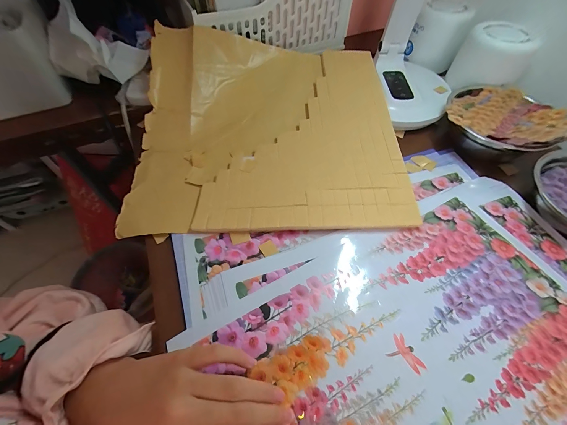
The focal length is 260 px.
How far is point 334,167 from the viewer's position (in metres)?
0.31

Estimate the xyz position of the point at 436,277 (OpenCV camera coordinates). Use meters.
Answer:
(0.147, 0.062, 0.252)

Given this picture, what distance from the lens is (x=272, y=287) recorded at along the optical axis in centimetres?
24.5

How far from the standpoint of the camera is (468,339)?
0.725ft

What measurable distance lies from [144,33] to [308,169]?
1.043 ft

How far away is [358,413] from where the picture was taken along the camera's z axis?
0.637 ft

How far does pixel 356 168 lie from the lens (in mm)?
310

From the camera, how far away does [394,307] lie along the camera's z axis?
0.24m

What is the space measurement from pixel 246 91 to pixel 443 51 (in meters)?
0.34

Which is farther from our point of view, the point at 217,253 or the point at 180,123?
the point at 180,123

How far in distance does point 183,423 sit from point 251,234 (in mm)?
162

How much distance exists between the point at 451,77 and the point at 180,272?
0.47 meters

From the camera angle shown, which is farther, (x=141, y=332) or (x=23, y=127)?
(x=23, y=127)

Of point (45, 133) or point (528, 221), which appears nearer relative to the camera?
point (528, 221)

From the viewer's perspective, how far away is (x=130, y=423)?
16.0 cm

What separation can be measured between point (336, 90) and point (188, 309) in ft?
1.12

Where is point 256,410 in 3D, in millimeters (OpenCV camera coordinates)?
(-17, 128, 171)

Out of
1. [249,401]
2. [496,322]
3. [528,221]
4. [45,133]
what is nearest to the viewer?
[249,401]

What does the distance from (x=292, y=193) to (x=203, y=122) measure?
0.17m

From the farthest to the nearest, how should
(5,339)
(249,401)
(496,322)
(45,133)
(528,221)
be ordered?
(45,133) → (528,221) → (496,322) → (5,339) → (249,401)

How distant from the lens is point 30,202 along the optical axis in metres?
0.93

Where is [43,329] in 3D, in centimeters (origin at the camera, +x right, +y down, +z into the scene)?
(-21.2, 10.4, 23.3)

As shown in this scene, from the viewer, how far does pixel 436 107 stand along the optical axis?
14.71 inches
